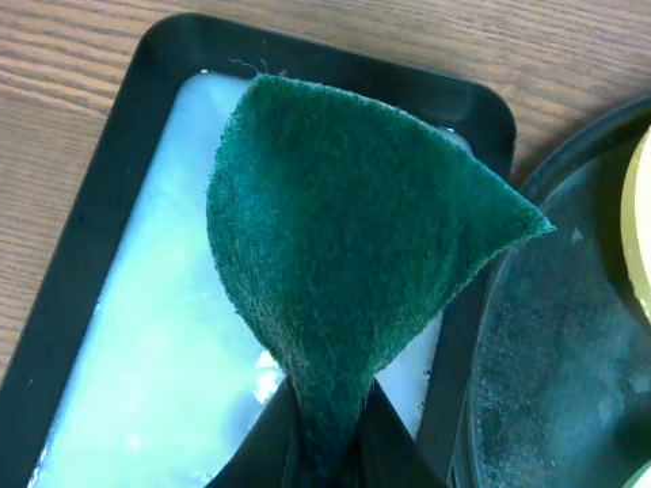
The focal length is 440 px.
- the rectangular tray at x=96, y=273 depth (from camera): 218 millimetres
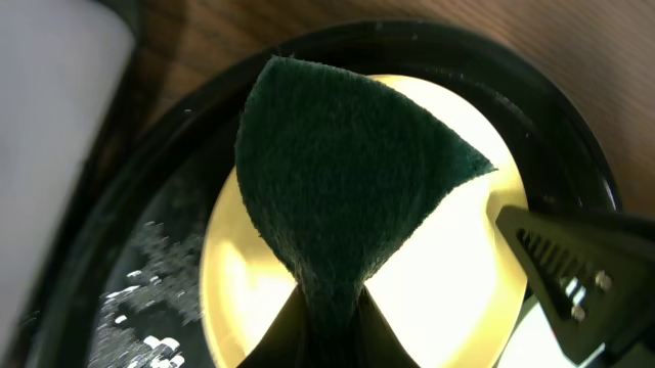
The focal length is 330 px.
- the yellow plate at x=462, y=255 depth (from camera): 202 millimetres
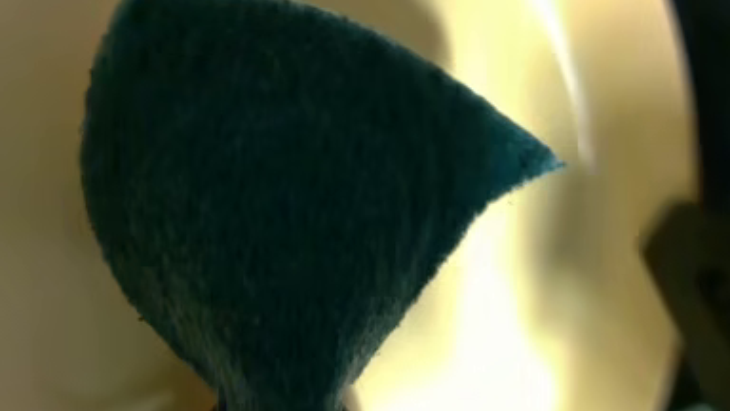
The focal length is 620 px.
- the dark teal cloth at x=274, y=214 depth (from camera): 71 millimetres
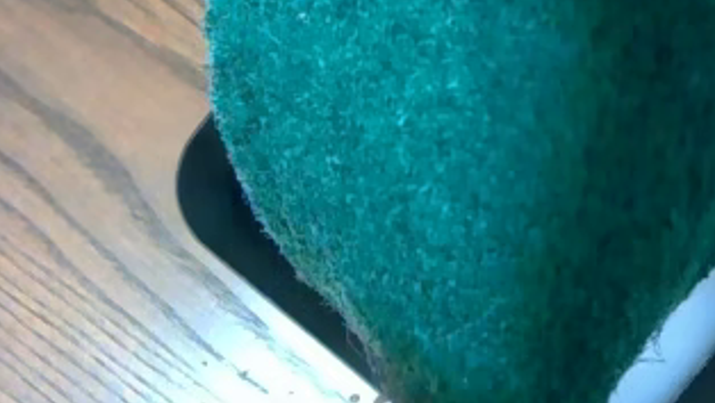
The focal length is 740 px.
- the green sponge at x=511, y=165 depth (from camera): 58 millimetres
